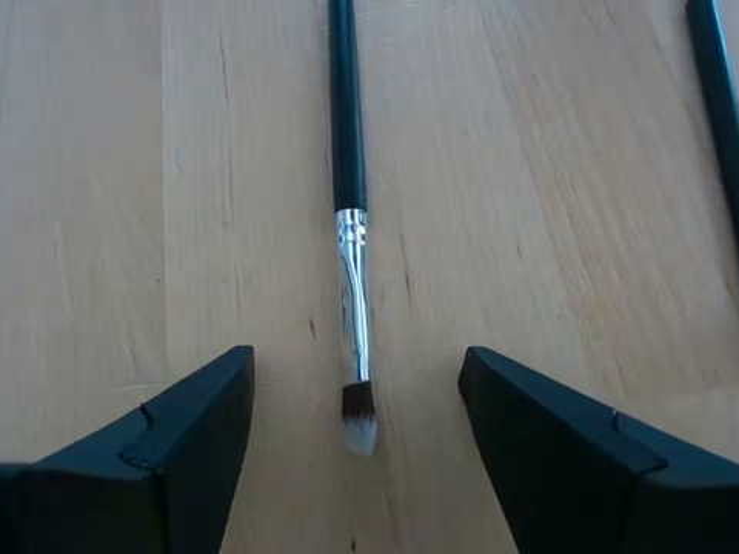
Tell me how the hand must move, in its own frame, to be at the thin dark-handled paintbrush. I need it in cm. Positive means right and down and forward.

[-0.3, -3.2, 0.5]

